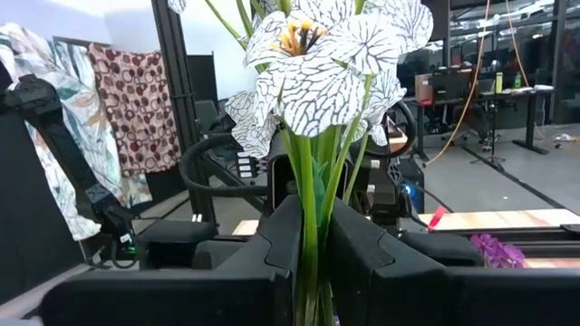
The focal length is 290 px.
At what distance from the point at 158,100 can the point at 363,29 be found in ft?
12.081

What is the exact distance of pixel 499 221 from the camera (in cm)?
61.8

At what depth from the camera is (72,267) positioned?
7.354 ft

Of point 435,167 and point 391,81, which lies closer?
point 391,81

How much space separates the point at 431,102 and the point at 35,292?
4.153 meters

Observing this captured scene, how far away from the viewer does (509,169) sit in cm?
319.6

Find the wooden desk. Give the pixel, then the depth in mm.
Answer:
(494, 220), 626 mm

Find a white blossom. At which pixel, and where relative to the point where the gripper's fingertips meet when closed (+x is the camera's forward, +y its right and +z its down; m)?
(316, 67), offset (-0.025, -0.002, -0.045)

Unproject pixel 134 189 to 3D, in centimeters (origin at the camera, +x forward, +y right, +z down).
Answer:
(308.9, -162.0, 31.9)

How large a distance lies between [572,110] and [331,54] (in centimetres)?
570.8

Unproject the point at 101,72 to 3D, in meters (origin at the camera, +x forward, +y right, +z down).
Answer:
(2.751, -1.765, -0.815)

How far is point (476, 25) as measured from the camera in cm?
399.6

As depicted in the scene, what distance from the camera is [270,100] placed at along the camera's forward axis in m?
0.085

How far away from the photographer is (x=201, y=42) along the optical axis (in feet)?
11.807

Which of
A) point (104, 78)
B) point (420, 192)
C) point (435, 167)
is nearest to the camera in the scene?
point (420, 192)

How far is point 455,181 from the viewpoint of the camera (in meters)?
3.067

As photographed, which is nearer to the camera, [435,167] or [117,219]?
[117,219]

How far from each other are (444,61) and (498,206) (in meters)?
2.528

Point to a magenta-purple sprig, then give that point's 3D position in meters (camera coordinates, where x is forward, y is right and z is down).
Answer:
(497, 251), at (0.449, 0.323, 0.142)

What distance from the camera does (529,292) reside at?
0.035 metres
